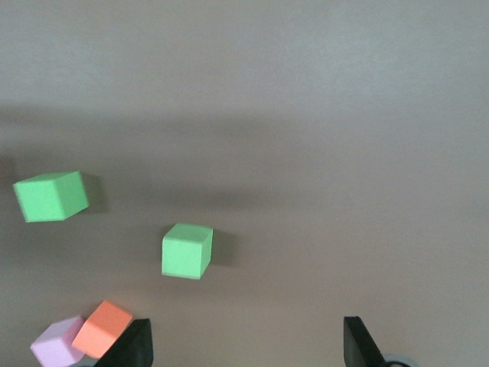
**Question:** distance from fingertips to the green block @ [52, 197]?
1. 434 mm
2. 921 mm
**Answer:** 1. 434 mm

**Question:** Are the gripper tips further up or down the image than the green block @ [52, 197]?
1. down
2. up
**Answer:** 1. down

